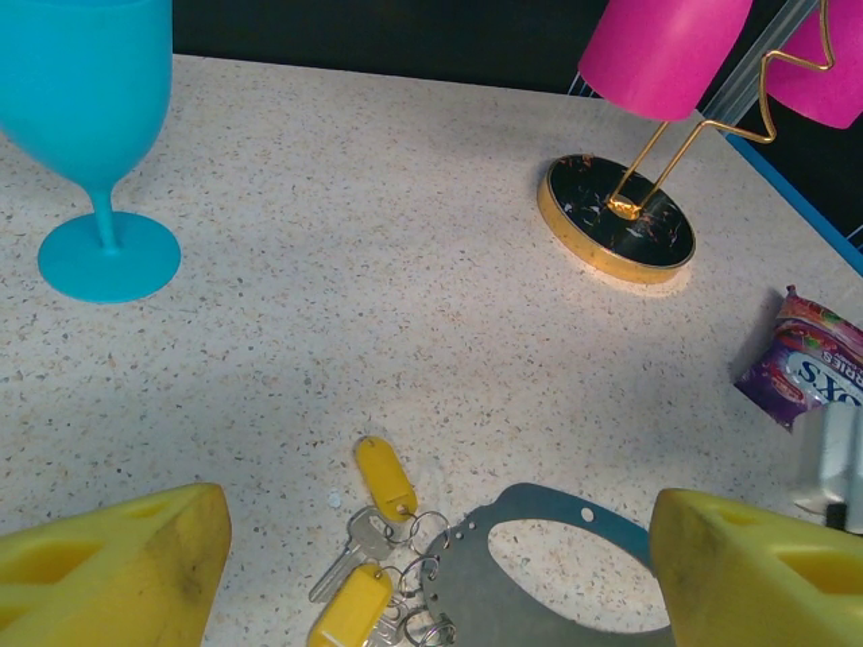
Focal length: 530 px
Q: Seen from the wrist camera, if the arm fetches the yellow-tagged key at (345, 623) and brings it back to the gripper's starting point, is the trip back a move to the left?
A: No
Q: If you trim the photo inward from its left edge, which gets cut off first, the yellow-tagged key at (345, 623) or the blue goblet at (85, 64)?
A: The blue goblet
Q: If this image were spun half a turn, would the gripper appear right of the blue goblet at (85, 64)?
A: No
